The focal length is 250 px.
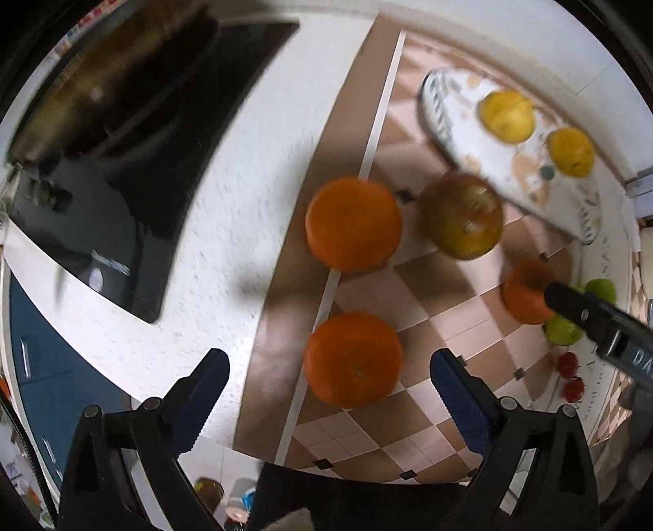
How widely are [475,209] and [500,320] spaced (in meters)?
0.112

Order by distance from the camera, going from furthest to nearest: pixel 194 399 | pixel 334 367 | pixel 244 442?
pixel 244 442
pixel 334 367
pixel 194 399

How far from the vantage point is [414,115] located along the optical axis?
189 millimetres

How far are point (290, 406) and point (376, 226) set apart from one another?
0.475 ft

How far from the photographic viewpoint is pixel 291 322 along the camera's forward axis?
17.8cm

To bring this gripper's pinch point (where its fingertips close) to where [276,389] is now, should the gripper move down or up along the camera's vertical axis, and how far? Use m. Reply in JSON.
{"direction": "down", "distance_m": 0.051}

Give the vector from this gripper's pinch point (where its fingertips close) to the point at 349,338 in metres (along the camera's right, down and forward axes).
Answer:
(0.013, 0.000, 0.006)

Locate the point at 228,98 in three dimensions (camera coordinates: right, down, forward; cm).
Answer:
(-9.8, -17.7, 18.6)

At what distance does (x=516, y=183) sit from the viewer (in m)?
0.179

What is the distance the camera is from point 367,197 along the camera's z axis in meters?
0.138

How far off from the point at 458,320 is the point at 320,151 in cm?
17.6

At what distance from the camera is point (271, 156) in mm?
187

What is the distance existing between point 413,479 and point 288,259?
23.2 centimetres

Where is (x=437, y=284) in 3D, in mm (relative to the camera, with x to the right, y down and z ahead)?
(84, 6, 180)

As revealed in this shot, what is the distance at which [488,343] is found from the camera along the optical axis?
0.581 feet

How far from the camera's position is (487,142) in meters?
0.181

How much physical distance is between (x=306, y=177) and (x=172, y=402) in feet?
0.570

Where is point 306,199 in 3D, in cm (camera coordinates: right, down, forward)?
(-1.6, -5.8, 18.4)

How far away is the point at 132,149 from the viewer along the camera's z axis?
178mm

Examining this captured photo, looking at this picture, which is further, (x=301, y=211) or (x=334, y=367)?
(x=301, y=211)

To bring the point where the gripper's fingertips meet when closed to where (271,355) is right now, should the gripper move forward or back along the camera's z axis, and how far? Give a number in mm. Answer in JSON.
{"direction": "forward", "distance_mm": 45}

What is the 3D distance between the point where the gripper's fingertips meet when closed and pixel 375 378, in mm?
36

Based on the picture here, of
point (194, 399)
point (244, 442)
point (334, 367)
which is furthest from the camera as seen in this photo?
point (244, 442)

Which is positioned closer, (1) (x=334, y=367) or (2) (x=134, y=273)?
(1) (x=334, y=367)

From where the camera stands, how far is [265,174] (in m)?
0.185

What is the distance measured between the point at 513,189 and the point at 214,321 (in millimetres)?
287
